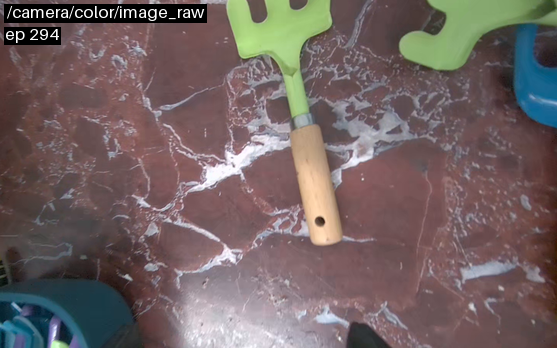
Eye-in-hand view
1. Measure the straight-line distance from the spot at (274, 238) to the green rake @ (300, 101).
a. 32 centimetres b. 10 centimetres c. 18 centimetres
b
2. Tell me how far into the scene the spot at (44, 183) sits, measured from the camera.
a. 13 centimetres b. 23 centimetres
b
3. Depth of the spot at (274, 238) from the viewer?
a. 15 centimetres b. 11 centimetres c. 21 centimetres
c
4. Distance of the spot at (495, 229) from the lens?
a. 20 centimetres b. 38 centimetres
a
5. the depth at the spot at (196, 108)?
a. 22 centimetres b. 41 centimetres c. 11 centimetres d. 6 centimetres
a
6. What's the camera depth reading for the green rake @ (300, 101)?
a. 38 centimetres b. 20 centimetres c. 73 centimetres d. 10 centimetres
b
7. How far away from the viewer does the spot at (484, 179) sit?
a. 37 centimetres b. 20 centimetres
b
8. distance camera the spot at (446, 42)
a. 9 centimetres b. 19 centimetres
b
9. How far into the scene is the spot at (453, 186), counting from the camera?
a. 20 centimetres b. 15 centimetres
a
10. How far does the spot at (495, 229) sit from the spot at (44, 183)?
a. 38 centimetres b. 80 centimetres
a
